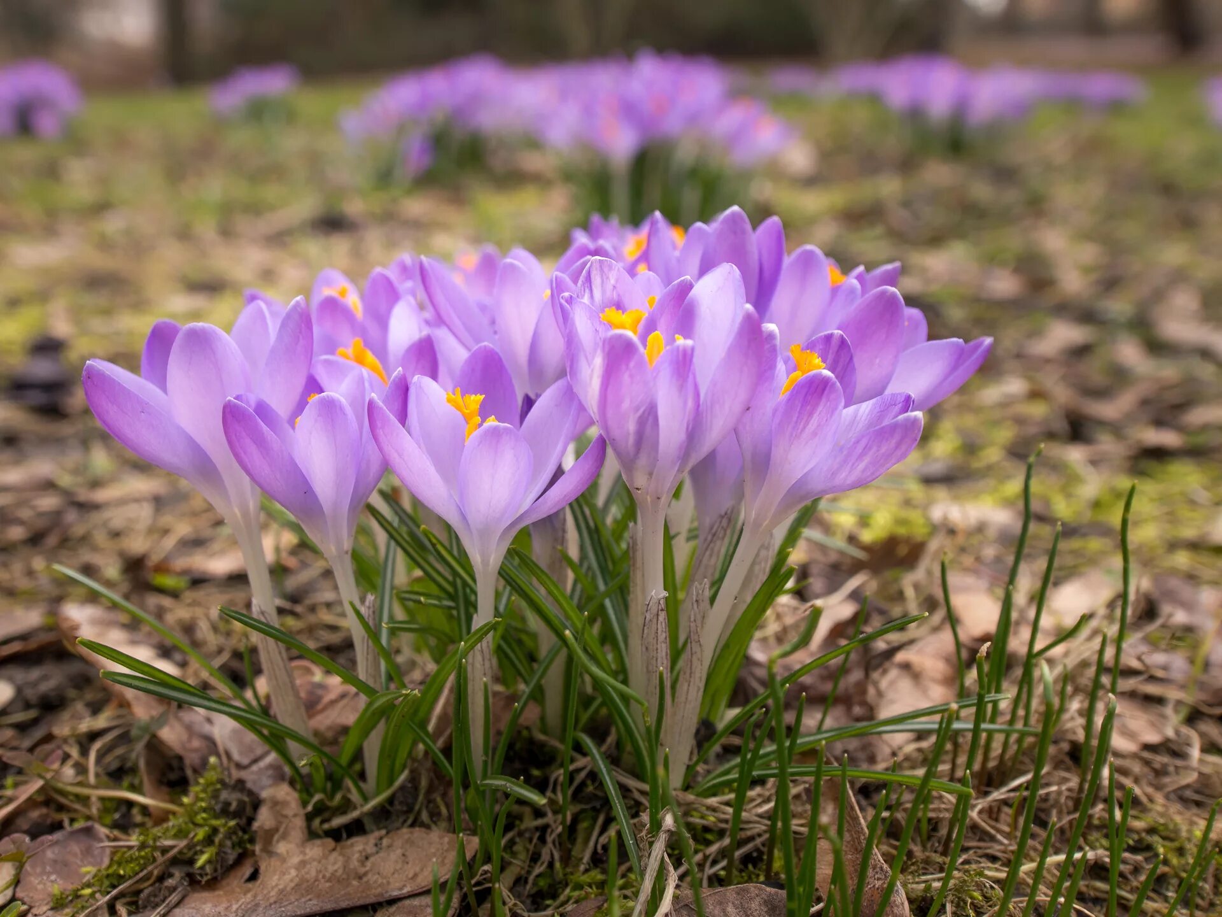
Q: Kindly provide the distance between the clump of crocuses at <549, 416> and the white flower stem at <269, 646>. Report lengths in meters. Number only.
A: 0.090
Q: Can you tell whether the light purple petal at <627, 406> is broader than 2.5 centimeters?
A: no
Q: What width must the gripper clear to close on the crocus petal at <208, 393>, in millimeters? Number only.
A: 17
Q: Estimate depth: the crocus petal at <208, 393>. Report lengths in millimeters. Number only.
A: 264
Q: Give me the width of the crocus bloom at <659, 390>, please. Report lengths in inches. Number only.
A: 1.4
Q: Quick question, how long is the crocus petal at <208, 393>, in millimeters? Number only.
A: 37
